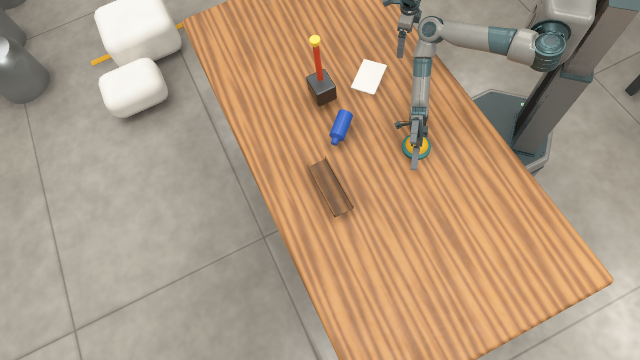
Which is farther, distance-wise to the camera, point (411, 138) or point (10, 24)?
point (10, 24)

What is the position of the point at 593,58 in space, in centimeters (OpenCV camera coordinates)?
(106.6, -47.4, 165.7)

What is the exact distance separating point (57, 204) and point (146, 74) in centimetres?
103.6

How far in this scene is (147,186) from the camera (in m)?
2.784

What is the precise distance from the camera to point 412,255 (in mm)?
1675

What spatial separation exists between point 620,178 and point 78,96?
366.9cm

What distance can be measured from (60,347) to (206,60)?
1820 mm

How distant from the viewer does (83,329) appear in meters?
2.448

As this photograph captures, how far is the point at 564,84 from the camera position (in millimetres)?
1807

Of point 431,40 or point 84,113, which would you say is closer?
point 431,40

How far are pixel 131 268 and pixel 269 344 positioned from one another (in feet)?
3.177

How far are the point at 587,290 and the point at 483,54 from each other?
1.907 m

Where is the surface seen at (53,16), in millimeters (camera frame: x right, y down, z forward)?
(-2189, -1343, 3492)

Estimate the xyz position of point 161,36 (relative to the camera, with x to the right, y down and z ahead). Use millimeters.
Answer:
(-1116, -1010, 2992)

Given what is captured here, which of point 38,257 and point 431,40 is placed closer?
point 431,40

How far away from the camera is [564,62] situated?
1786 millimetres

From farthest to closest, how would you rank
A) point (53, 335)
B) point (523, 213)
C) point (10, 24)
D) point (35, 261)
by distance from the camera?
1. point (10, 24)
2. point (35, 261)
3. point (53, 335)
4. point (523, 213)

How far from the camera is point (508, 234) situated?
167.4cm

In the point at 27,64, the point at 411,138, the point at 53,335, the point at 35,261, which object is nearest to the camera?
the point at 411,138

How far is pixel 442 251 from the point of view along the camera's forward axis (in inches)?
65.77

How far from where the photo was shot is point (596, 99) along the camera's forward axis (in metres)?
2.750

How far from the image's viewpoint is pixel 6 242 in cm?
271.2

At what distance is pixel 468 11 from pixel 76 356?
134.18 inches
